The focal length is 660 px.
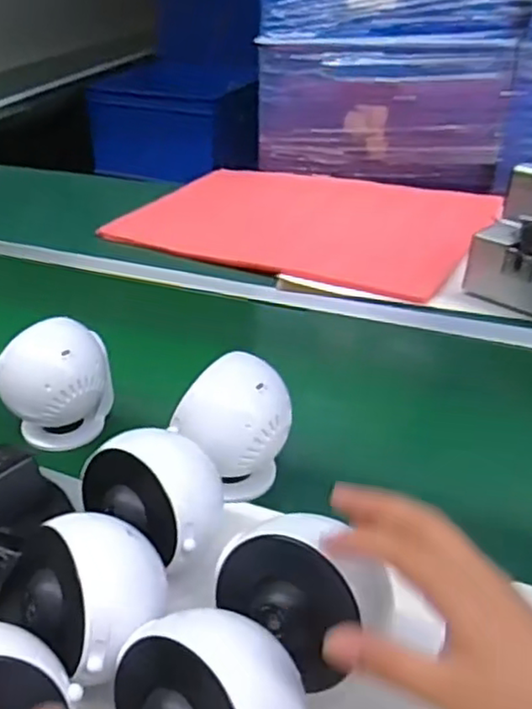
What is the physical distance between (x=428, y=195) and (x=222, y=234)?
38.3cm

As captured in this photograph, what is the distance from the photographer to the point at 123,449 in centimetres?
46.0

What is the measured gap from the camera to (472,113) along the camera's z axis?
122.8 centimetres

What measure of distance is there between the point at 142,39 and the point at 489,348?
72.71 inches

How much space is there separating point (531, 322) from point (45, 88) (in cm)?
210.6

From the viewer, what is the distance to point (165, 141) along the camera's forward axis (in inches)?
93.57

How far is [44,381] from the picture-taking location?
0.593m

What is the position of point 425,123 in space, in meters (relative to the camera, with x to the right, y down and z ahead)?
(0.255, -0.378, 1.255)

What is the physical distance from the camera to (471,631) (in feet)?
0.958

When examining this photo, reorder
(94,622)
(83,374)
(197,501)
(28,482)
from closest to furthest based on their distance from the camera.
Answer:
(94,622), (197,501), (28,482), (83,374)

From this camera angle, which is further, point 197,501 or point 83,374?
point 83,374

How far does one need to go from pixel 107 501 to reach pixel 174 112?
2100mm

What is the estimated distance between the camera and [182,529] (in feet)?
1.438

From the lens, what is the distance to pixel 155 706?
32.7cm

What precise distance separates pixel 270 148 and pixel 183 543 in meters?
1.043

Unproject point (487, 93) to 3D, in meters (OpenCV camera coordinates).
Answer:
(0.337, -0.404, 1.209)

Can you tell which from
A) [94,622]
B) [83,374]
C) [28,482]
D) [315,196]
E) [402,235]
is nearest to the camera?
[94,622]

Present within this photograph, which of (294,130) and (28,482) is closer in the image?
(28,482)

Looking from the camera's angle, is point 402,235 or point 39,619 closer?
point 39,619

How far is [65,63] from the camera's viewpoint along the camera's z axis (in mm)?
2489

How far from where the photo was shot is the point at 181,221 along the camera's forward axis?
116.9 cm

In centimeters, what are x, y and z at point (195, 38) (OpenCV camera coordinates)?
(-28.1, -111.8, 257.3)

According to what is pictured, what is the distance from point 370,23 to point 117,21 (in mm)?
1648
